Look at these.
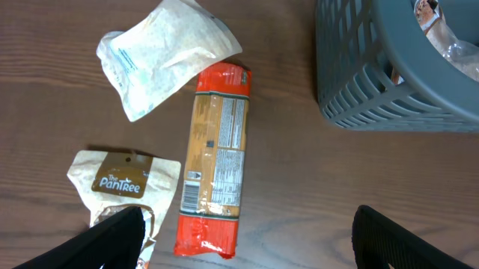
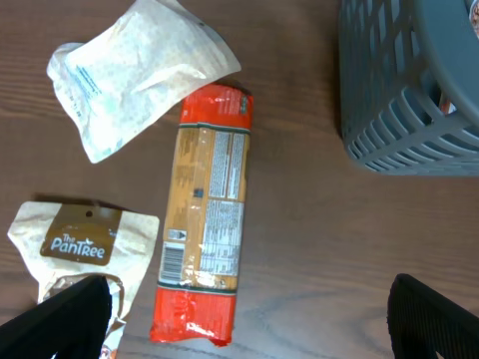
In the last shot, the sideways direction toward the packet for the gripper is left.
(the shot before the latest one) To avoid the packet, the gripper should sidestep right.
